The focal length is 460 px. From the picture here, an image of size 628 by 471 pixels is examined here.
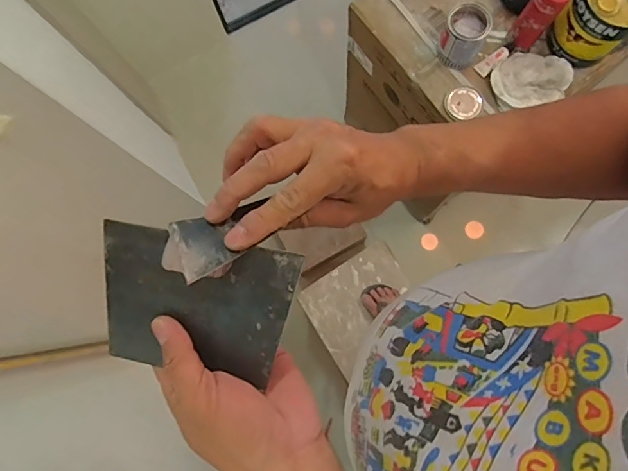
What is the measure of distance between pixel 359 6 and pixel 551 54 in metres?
0.484

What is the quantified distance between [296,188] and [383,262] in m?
1.087

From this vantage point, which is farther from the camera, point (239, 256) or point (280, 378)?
point (280, 378)

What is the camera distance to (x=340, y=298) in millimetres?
1349

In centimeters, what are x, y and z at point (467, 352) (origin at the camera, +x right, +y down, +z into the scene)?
(10.2, 7.6, 30.5)

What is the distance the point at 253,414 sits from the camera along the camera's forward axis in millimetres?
297

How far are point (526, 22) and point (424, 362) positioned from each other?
95.8 cm

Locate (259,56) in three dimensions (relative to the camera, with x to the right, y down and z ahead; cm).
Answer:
(-24.5, -81.6, 202.3)

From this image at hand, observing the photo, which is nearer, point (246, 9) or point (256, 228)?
point (256, 228)

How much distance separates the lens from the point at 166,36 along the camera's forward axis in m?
1.877

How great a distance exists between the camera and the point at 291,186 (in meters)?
0.298

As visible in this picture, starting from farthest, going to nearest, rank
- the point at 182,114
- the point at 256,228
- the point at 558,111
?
1. the point at 182,114
2. the point at 558,111
3. the point at 256,228

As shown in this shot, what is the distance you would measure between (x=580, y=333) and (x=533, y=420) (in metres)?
0.051

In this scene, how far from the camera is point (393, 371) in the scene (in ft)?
1.163

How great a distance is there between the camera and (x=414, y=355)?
34.2 cm

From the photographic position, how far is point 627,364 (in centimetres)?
20.4

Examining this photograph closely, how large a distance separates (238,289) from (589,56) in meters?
1.091

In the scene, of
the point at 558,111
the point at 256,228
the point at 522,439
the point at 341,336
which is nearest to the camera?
the point at 522,439

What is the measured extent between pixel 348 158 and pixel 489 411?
174 millimetres

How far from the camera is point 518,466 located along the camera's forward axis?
230 mm

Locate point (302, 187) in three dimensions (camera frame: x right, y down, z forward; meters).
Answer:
(-0.007, -0.032, 0.299)

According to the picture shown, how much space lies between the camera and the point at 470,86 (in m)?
1.071

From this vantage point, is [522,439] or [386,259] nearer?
[522,439]
